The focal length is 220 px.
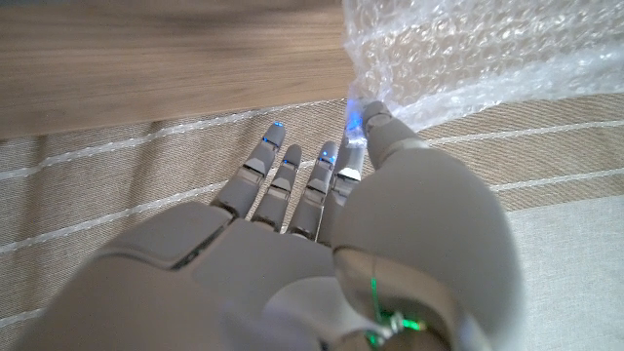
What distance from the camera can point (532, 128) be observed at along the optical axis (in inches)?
19.28

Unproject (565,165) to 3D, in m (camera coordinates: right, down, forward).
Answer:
(0.581, -0.039, 0.507)

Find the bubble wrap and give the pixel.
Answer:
(488, 54)

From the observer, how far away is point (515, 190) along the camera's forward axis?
19.38 inches

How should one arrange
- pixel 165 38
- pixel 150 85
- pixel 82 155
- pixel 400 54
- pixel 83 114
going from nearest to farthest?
pixel 400 54, pixel 165 38, pixel 150 85, pixel 83 114, pixel 82 155

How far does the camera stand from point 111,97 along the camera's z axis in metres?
0.259

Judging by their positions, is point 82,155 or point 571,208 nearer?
point 82,155

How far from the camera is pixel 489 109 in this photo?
473mm

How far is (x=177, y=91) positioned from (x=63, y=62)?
0.316 feet

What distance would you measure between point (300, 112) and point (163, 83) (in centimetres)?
22.3

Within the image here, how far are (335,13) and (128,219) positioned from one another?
1.454 ft

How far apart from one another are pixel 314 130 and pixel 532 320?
660mm

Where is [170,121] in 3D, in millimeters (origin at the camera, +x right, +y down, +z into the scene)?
(-251, -98, 373)

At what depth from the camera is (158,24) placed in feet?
0.535

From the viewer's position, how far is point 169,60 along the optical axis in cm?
20.9

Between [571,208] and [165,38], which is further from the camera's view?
[571,208]

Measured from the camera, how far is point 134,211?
382 mm

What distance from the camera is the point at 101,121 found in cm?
32.9
